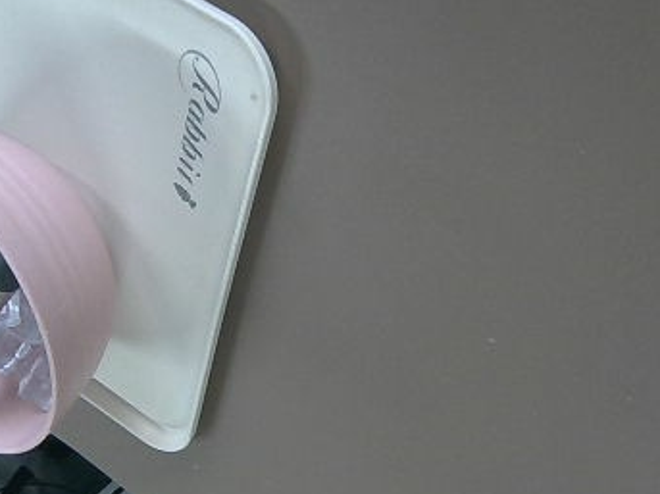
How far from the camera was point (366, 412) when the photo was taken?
0.49 m

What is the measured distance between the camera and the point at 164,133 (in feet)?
1.52

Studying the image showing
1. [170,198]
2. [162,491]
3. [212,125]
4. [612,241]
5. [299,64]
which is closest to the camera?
[612,241]

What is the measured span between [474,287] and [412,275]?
0.105 ft

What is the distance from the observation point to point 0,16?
0.49 m

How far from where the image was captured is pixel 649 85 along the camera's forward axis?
332 millimetres

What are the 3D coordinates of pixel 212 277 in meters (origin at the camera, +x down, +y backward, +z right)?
(0.017, -0.494, -0.065)

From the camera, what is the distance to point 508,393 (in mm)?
430

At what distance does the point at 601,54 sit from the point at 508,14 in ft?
0.13

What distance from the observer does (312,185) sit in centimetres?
43.8

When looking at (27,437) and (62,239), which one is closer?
(62,239)

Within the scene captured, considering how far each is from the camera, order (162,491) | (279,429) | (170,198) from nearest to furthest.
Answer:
(170,198) → (279,429) → (162,491)

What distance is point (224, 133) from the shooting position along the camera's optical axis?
44.3 centimetres

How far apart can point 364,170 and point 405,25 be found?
72mm

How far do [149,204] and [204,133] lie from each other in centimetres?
6.8

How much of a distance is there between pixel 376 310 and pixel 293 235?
57 millimetres

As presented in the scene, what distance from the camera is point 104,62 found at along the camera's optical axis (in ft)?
1.52

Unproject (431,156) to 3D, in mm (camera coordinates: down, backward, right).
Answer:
(-40, -395, 45)

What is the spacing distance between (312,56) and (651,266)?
0.17m

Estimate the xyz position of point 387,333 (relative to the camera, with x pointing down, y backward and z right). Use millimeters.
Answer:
(44, -454, 29)

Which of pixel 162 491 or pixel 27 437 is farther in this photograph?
pixel 162 491

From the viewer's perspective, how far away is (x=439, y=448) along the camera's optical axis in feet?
1.54

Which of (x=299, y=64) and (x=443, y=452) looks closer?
(x=299, y=64)
